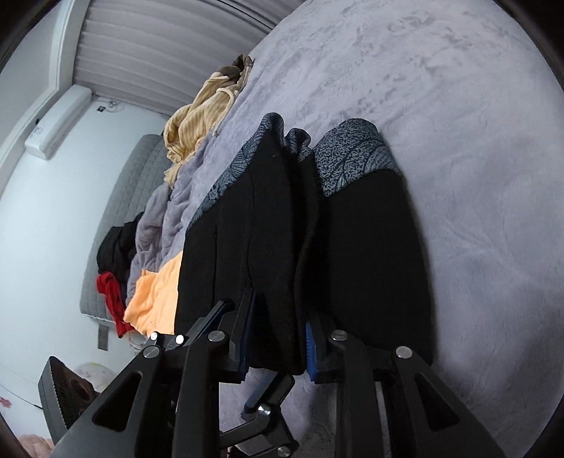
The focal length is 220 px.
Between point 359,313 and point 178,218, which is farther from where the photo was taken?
point 178,218

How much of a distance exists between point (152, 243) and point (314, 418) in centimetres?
93.9

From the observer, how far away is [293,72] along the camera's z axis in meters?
0.325

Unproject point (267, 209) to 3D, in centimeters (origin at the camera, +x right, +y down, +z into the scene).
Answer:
(-0.7, -2.3, 15.4)

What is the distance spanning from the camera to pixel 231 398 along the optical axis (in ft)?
0.633

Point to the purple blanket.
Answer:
(441, 106)

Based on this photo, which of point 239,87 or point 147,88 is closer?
point 239,87

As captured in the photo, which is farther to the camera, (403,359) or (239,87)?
(239,87)

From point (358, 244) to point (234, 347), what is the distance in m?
0.081

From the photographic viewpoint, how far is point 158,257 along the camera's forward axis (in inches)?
33.82

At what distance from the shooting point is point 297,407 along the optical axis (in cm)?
13.2

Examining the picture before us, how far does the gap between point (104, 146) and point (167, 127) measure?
4.214 ft

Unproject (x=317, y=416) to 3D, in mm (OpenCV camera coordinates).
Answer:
(29, 124, 115)

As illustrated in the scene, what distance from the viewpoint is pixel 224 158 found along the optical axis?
1.591 ft

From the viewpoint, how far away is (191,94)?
1.652m

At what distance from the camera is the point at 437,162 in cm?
9.7

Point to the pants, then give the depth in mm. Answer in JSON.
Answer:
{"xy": [282, 226], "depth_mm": 138}

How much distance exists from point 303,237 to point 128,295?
102.9 cm

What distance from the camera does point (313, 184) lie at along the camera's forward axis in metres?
0.142
